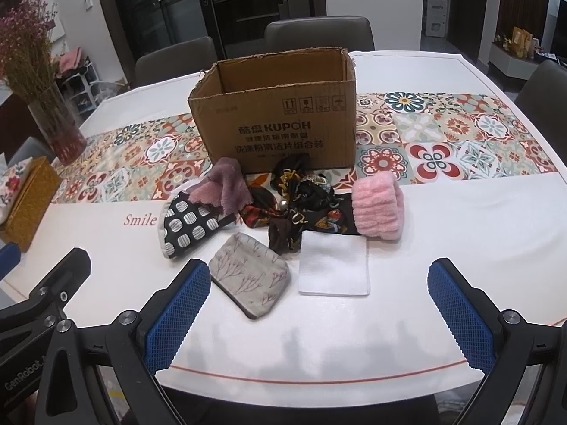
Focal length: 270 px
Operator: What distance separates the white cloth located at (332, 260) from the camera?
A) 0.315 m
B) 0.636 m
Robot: A) 0.315 m
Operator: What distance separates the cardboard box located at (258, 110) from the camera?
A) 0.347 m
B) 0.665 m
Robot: A) 0.347 m
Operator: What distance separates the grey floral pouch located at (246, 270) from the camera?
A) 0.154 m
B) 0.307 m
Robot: B) 0.307 m
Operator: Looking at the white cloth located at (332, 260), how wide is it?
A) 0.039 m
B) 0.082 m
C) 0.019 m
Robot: B) 0.082 m
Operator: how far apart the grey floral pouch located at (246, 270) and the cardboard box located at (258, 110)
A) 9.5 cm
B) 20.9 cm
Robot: B) 20.9 cm
